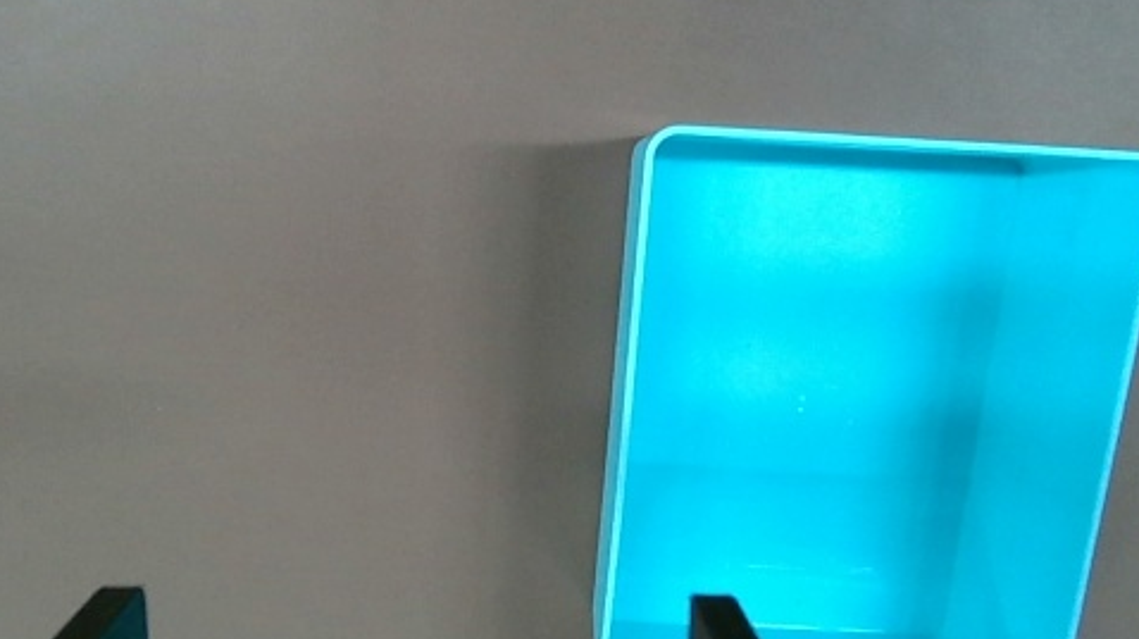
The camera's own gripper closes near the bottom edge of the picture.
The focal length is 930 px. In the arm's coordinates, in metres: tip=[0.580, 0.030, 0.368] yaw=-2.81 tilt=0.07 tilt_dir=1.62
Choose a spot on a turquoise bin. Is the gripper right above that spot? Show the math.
Turquoise bin: pixel (880, 332)
Spot straight below the gripper: (472, 274)
Error right in the picture ≈ 0.225 m
Error up in the picture ≈ -0.035 m
Picture right, in the arm's axes = (cos(yaw), sin(yaw)) = (cos(-2.81), sin(-2.81)) = (-0.946, -0.326)
Picture up, in the arm's axes = (-sin(yaw), cos(yaw)) = (0.326, -0.946)
Move = error right × picture right + error up × picture up = 0.225 × (-0.946, -0.326) + (-0.035) × (0.326, -0.946) = (-0.224, -0.040) m
Target = tip + move = (0.580, 0.030) + (-0.224, -0.040) = (0.356, -0.010) m
Distance to move = √((-0.224)² + (-0.040)²) = 0.228 m
Lined up (within 0.02 m)? 0.228 ≥ 0.02, so no
